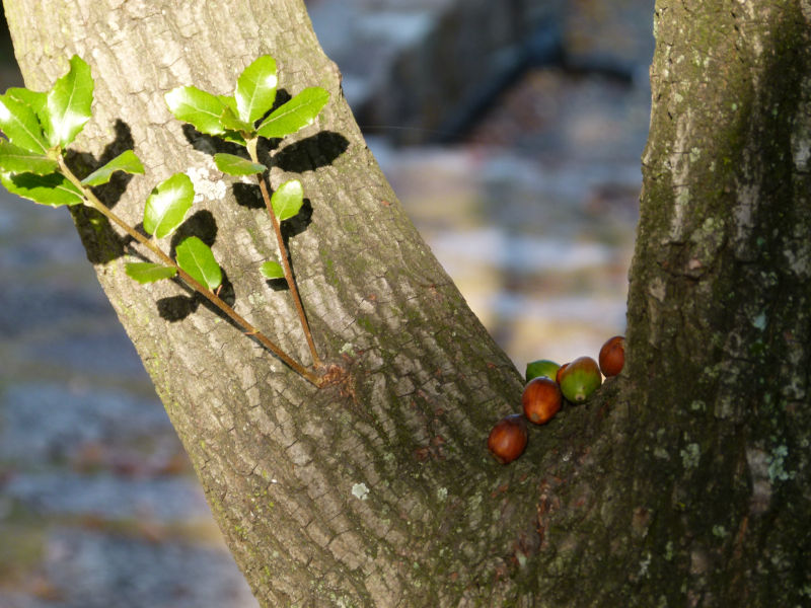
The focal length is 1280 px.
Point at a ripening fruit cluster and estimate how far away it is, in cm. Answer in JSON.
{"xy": [554, 394], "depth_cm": 50.2}
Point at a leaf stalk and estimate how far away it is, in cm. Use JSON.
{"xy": [189, 278], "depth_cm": 49.2}
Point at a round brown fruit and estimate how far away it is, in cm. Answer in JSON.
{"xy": [508, 438], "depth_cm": 49.1}
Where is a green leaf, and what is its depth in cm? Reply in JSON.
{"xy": [69, 103], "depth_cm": 47.8}
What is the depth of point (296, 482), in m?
0.497
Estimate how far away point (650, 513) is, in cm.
44.7
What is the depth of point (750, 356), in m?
0.436
